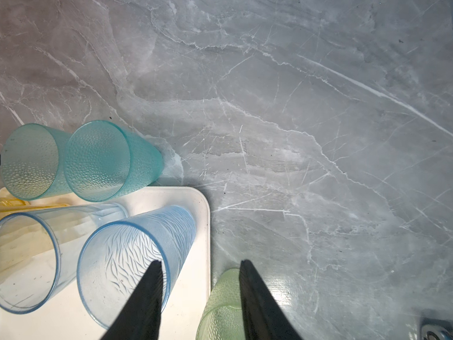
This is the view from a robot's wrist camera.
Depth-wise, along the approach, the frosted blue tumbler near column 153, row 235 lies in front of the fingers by 0.06 metres.
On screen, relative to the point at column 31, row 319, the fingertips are higher.
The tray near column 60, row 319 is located 0.38 metres from the end effector's fingertips.
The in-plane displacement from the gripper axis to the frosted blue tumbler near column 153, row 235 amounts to 0.04 metres to the left and 0.04 metres down.
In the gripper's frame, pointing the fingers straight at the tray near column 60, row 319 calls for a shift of 0.23 metres to the left and 0.28 metres down.
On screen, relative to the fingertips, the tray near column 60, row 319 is lower.
